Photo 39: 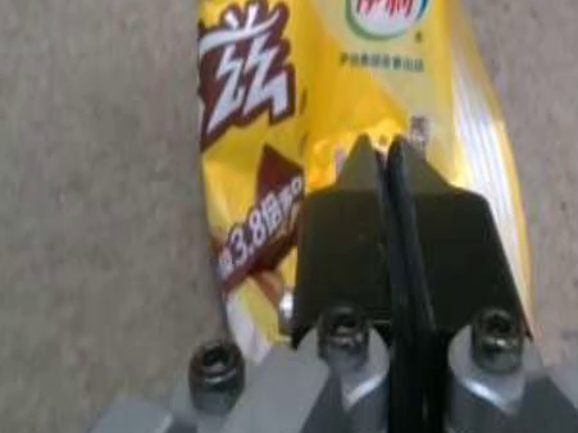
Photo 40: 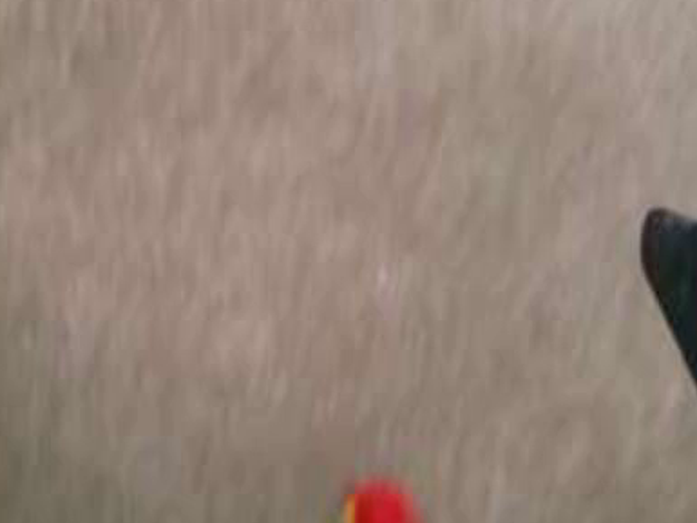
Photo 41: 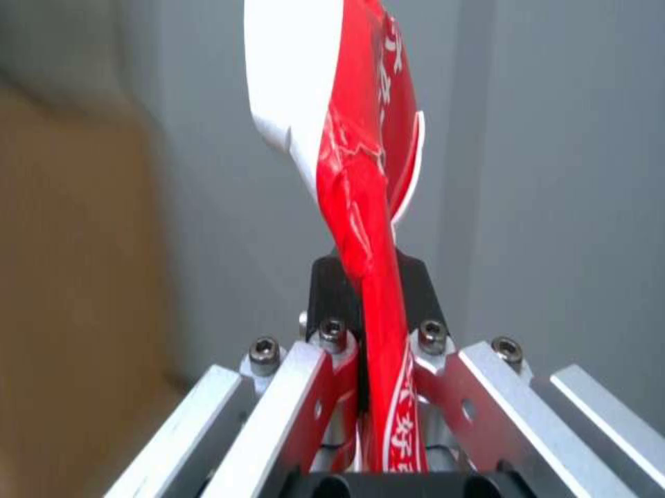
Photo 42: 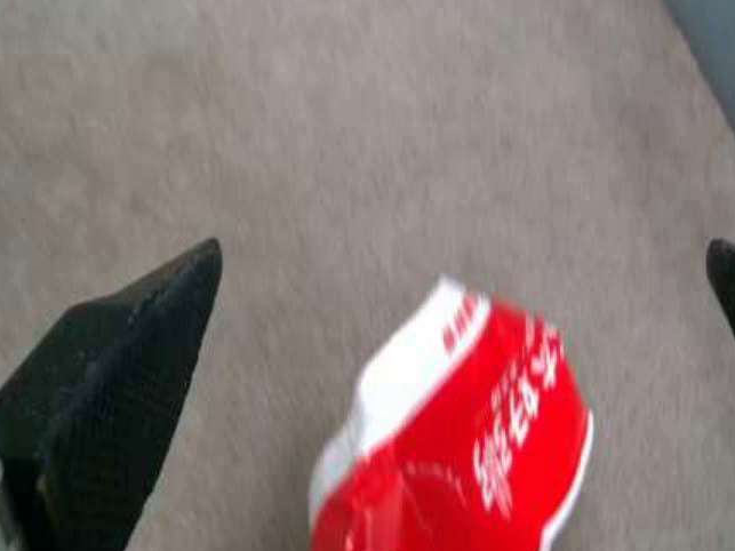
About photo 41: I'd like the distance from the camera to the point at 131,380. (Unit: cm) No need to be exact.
56 cm.
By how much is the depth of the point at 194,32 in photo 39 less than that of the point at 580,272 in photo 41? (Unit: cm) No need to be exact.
33 cm.
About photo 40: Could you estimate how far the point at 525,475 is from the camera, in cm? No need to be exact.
28 cm.
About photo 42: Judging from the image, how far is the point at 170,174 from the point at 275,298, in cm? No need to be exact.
8 cm.
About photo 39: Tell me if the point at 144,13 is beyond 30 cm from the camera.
No.
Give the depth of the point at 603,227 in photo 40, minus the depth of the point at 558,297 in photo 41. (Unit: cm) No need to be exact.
-21 cm.
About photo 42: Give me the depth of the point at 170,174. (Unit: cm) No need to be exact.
30 cm.
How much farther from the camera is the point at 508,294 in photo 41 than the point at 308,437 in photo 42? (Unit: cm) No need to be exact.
30 cm.
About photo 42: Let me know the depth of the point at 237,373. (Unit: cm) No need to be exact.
26 cm.
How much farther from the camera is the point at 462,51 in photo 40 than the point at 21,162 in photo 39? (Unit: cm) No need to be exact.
19 cm.
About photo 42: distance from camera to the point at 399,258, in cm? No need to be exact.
30 cm.
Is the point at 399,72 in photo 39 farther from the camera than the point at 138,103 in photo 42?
No.
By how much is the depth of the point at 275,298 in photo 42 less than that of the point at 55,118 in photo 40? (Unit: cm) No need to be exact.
5 cm.
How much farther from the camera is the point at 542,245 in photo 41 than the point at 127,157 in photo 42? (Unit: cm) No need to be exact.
23 cm.
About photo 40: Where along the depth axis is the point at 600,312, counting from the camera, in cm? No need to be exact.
31 cm.
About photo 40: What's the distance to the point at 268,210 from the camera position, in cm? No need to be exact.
32 cm.
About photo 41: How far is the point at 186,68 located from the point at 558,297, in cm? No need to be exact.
68 cm.
